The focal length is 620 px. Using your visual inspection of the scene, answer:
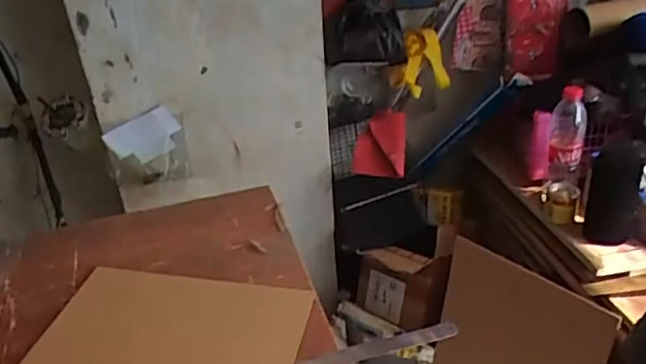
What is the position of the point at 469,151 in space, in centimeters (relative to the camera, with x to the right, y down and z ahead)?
(33.4, -6.8, 140.2)

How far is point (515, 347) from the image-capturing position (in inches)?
59.32

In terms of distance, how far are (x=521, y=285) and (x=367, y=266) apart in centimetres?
35.6

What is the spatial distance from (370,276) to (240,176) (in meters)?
0.391

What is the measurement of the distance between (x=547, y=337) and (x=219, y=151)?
0.916 meters

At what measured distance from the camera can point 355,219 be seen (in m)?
1.351

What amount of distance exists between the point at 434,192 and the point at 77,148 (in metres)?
0.775

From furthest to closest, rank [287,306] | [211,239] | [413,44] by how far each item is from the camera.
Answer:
1. [413,44]
2. [211,239]
3. [287,306]

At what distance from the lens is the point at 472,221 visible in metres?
1.455

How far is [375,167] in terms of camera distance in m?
1.268

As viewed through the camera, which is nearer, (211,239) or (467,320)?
(211,239)

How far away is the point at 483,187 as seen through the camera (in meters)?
1.441

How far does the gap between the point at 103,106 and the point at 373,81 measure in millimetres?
584

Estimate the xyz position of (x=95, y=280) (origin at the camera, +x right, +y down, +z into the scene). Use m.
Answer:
(-0.336, 0.146, 0.909)

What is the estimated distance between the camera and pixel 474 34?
1.324 metres

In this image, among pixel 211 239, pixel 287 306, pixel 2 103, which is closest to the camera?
pixel 287 306

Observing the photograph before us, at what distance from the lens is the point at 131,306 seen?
90.4cm

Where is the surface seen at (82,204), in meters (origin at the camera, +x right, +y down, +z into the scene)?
(-0.547, 0.050, 1.397)

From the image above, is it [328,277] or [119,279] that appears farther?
[328,277]

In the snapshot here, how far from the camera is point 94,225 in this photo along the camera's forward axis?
102.8cm

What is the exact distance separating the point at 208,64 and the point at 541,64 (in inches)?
27.65

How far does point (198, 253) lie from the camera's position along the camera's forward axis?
0.966 m

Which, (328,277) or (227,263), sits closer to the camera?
(227,263)
